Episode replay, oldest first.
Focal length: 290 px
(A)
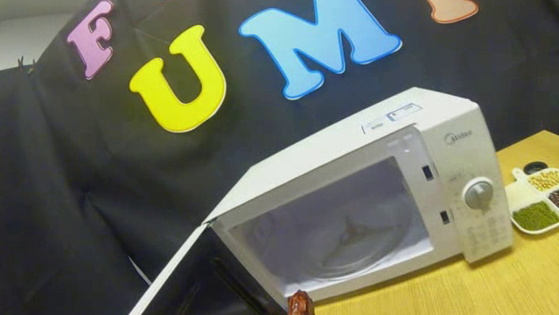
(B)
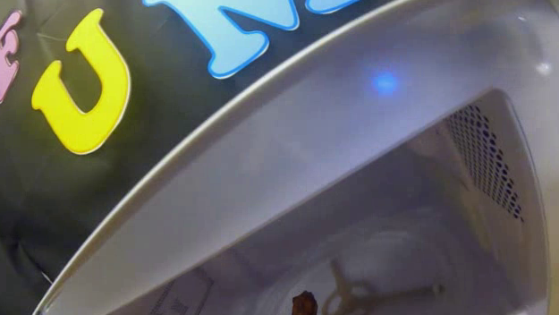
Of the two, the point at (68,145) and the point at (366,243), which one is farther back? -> The point at (68,145)
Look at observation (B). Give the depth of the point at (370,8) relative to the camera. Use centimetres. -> 42.8cm
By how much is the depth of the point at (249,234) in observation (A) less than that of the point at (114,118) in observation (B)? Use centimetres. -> 9.4cm
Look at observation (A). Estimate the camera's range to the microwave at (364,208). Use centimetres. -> 56.0cm
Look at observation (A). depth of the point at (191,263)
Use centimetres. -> 32.2cm
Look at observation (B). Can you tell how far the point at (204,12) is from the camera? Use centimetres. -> 46.1cm
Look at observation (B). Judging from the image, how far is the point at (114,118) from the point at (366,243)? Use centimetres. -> 52.8cm
